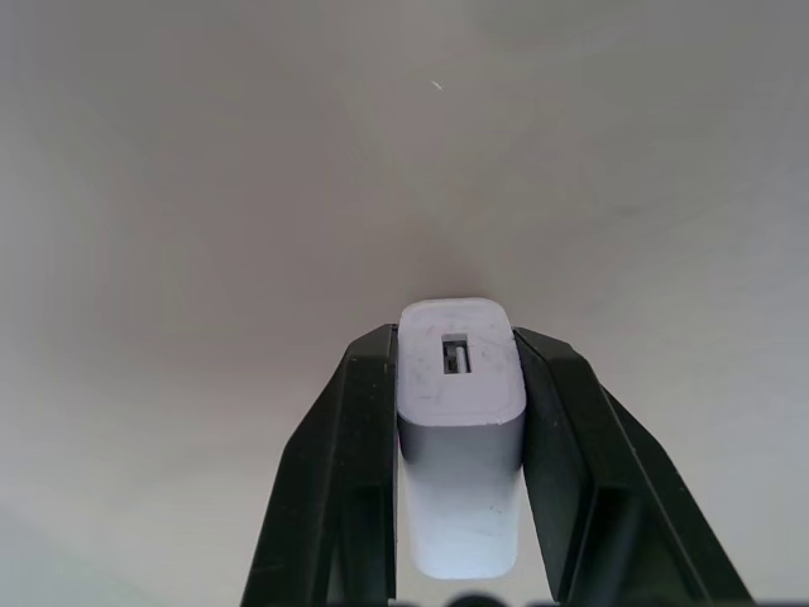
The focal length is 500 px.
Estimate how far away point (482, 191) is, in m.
0.095
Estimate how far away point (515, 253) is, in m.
0.102
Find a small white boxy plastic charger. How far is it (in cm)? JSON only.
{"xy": [459, 376], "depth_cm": 8.5}
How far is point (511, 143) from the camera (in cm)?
8.9
